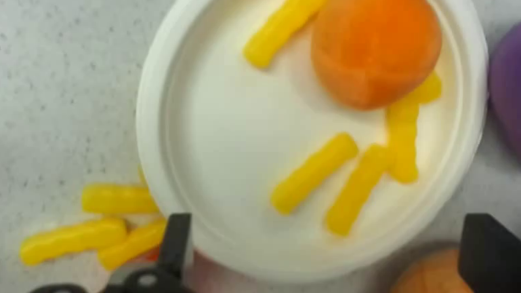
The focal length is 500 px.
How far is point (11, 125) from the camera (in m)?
0.233
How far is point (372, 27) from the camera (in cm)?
19.5
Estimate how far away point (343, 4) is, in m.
0.198
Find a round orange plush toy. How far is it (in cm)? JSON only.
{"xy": [376, 36], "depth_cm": 19.6}
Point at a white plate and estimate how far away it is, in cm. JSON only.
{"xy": [234, 121], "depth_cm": 24.5}
